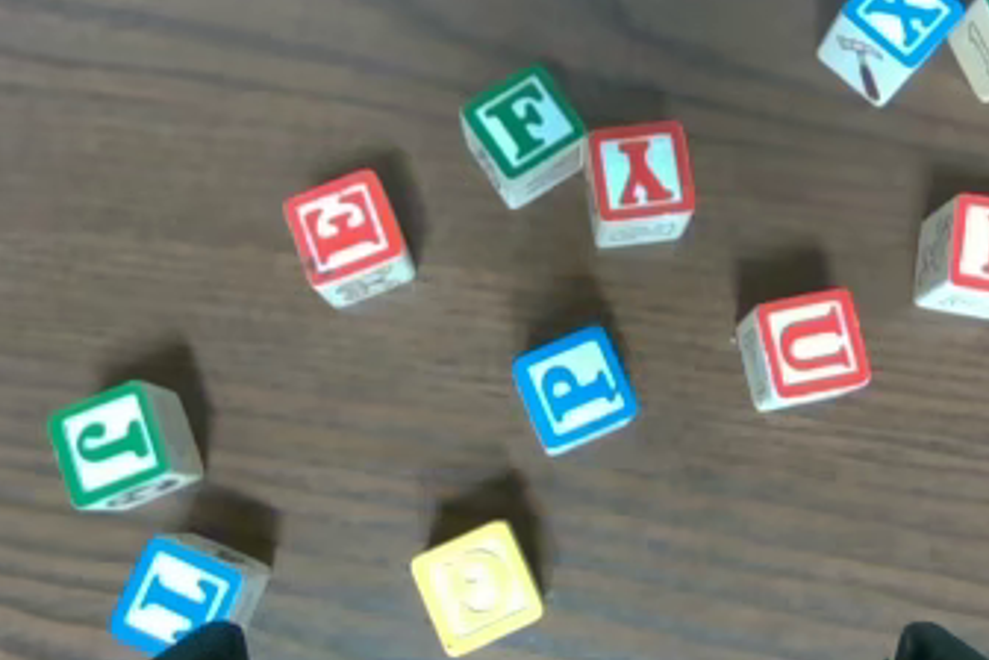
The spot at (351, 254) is 30 mm above the table.
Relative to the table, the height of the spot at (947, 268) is 29 mm.
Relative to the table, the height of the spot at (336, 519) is 0 mm.
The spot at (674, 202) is 30 mm above the table.
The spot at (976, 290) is 30 mm above the table.
